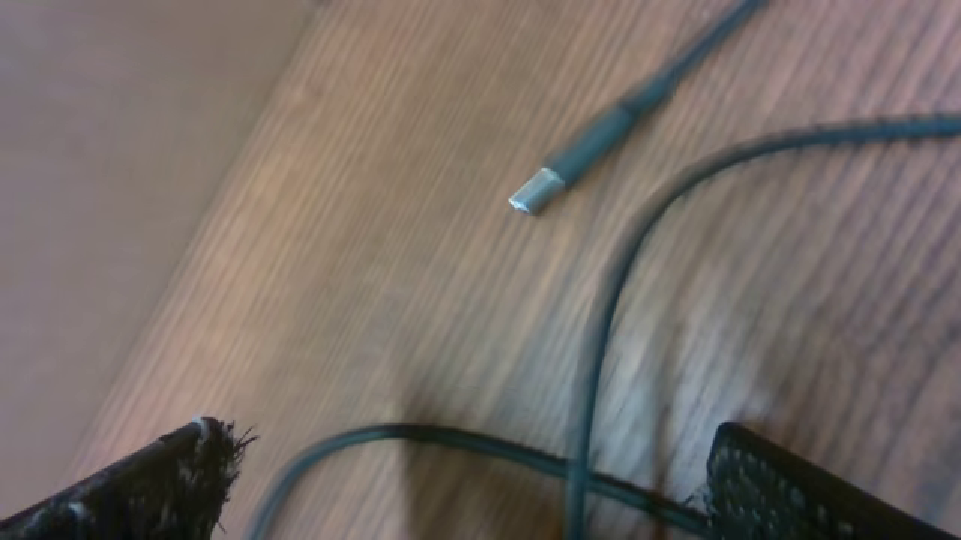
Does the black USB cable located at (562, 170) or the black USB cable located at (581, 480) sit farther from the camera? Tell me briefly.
It's the black USB cable located at (562, 170).
